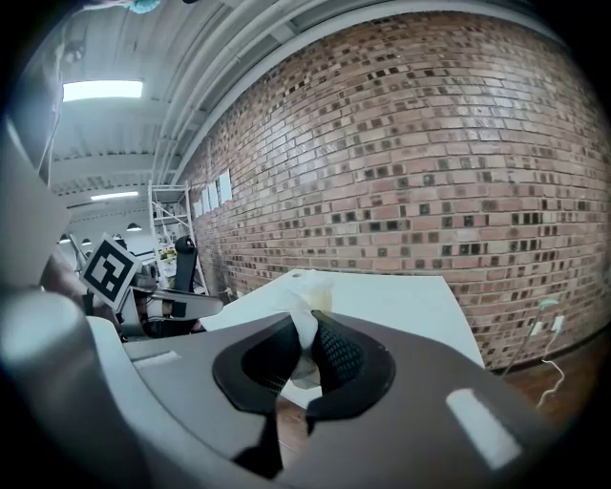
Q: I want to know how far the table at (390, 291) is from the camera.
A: The depth is 47.5 centimeters.
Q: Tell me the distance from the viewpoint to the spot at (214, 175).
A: 133.9 centimeters.
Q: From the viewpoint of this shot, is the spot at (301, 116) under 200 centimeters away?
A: Yes
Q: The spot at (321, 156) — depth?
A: Estimated at 69.5 centimeters.
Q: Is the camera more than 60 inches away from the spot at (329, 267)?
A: No
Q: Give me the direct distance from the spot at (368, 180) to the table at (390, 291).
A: I get 48.7 centimeters.
